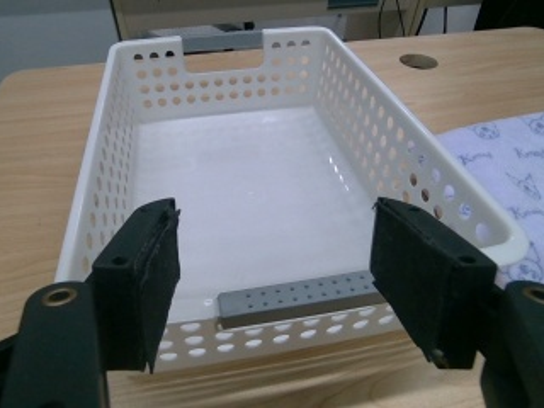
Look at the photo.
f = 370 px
Measure how much further back the spot at pixel column 56, row 155 is relative to the spot at pixel column 361, row 298. A rough figure will do.
19 cm
Measure how much further back the spot at pixel column 99, row 43 is relative to the spot at pixel column 475, row 128. A rough figure will do.
94 cm
Measure how much further back the spot at pixel column 361, row 216 is relative to the spot at pixel column 245, row 349. A rough figure will do.
10 cm
Camera-to-spot at pixel column 383, row 187 range? A rough figure will do.
29 cm
Compute the norm of the vector from the spot at pixel column 361, row 216 to the spot at pixel column 56, row 155. A rough figure will do.
29 cm
What's the 3D distance the spot at pixel column 245, row 349 to the spot at pixel column 383, row 187? A rough figure will do.
16 cm
Please give distance of the spot at pixel column 361, row 298 from the spot at pixel column 99, row 43. A rough figure will do.
142 cm
